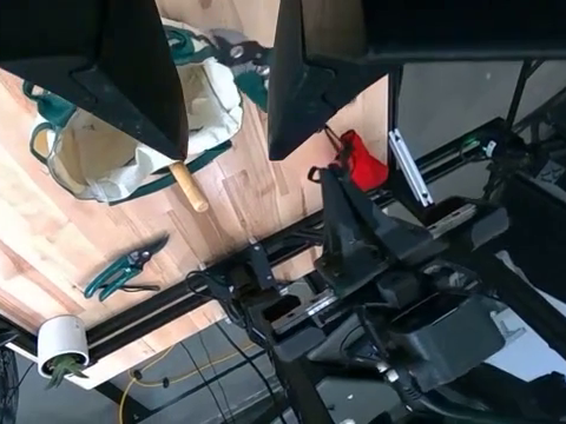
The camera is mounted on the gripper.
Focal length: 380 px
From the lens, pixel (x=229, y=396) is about 124 in away.
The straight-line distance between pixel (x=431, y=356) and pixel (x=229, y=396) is 131 in.
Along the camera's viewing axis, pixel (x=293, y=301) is 11 in out.
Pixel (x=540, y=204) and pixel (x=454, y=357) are 117 in apart.
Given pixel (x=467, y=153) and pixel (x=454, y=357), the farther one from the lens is pixel (x=467, y=153).
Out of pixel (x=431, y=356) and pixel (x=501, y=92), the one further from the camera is pixel (x=501, y=92).
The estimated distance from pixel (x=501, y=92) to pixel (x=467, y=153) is 67 in.
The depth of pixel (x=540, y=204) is 106 in.
